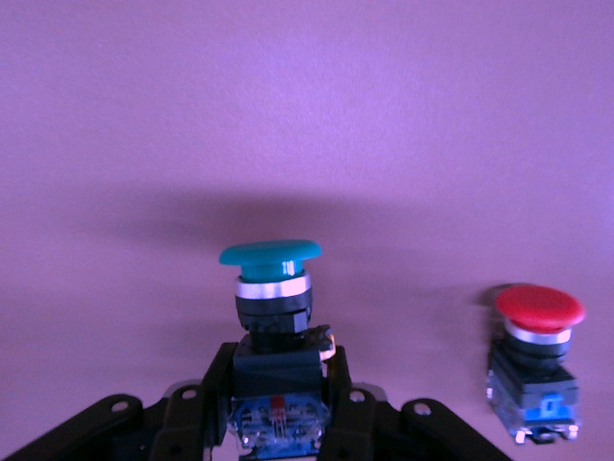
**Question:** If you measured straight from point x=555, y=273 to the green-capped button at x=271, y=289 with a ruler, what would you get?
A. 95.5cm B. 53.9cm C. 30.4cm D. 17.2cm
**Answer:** D

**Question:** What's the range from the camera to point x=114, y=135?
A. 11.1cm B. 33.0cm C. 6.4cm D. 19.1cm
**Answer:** D

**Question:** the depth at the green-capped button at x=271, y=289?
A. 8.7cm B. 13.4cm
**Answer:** B

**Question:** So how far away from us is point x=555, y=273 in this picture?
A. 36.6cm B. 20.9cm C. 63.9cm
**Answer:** B

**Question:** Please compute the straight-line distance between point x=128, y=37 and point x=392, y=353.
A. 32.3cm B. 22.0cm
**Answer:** B

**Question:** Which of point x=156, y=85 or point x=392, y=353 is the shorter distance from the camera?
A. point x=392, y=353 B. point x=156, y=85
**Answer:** B

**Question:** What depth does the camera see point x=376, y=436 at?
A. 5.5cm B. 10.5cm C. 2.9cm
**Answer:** B

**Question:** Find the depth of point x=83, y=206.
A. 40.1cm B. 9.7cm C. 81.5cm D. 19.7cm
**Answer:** D

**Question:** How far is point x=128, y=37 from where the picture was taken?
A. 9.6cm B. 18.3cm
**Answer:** B

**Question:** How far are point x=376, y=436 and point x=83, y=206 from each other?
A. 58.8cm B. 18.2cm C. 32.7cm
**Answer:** B

